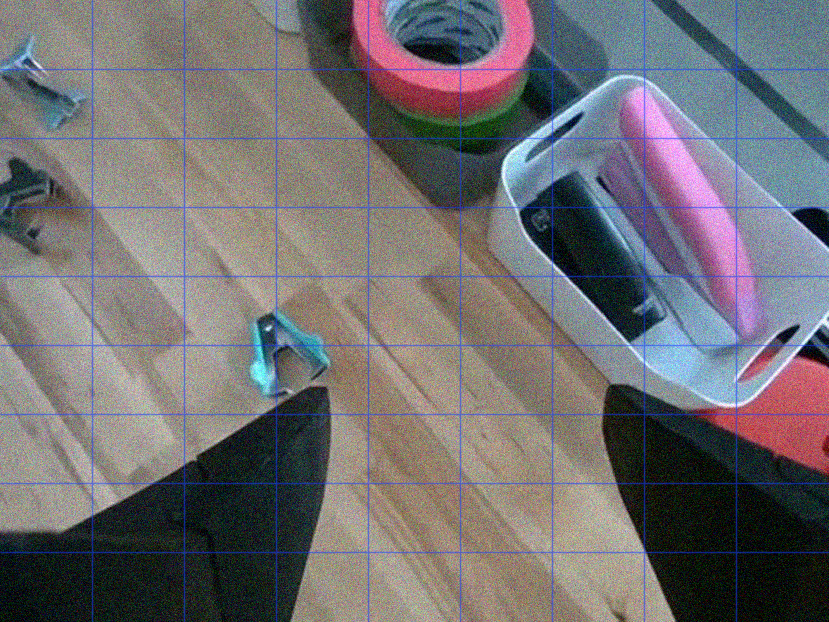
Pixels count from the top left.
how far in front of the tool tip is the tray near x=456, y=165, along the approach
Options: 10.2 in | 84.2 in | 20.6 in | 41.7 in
10.2 in

